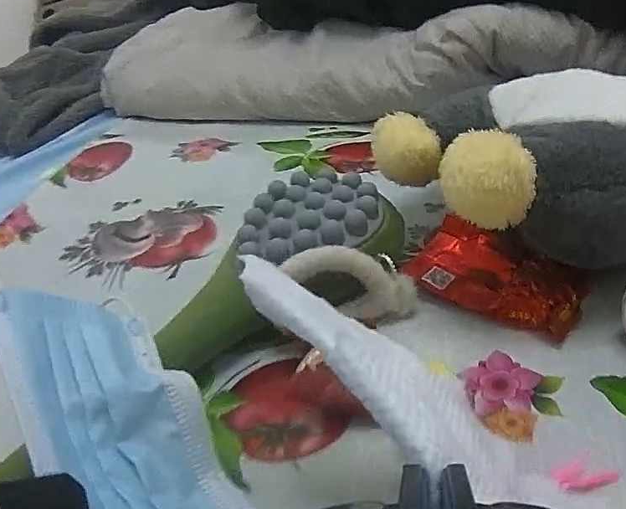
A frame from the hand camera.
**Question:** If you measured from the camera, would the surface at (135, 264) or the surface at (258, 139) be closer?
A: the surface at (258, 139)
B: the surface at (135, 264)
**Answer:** B

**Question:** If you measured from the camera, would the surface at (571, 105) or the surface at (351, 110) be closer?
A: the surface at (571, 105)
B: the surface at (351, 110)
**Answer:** A

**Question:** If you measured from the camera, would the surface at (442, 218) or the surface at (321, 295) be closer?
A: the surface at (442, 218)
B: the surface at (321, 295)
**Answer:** B

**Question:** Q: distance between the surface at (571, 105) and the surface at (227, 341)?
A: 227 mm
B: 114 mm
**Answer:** A

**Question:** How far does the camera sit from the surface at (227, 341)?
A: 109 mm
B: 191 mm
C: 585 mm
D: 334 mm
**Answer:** D

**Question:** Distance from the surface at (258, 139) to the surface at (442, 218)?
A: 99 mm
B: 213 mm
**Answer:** B

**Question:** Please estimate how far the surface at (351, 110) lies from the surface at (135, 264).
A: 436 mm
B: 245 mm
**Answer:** B

